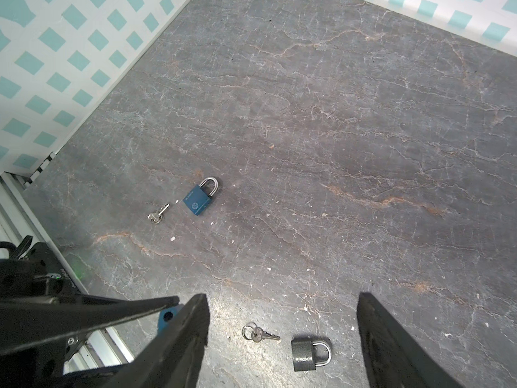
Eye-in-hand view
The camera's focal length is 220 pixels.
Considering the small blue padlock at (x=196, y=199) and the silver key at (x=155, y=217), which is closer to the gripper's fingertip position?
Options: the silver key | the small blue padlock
the small blue padlock
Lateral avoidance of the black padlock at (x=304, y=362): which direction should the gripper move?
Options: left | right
left
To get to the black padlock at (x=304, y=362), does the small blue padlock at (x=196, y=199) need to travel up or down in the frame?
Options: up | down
down
